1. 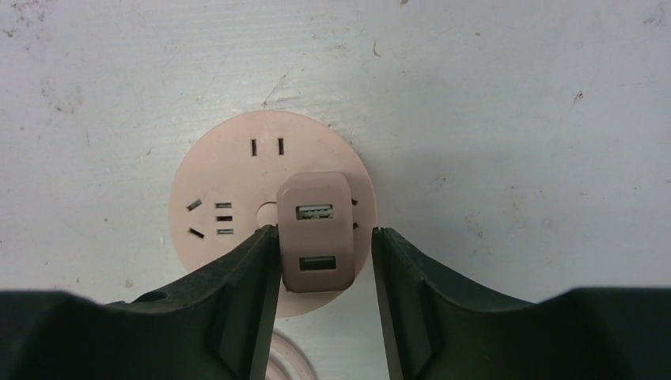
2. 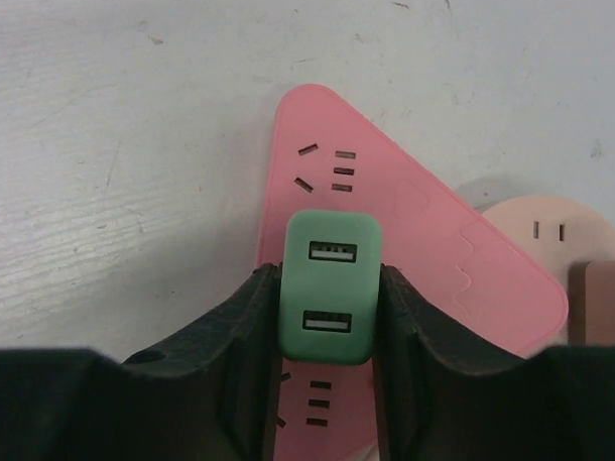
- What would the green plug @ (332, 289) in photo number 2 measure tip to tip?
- 4 cm
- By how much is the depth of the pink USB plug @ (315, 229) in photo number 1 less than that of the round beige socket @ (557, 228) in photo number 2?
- 6 cm
